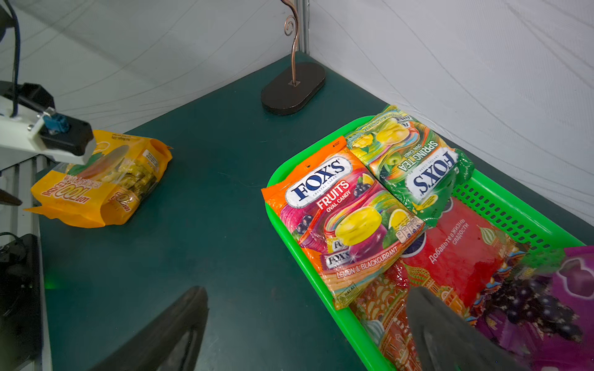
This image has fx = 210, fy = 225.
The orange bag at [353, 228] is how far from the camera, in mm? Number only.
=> 240
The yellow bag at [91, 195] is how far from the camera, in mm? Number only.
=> 343
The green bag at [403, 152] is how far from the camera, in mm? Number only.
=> 287
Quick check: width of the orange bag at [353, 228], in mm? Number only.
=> 123
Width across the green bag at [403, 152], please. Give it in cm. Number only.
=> 14.7
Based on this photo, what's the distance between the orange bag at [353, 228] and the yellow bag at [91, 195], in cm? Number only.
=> 42.1
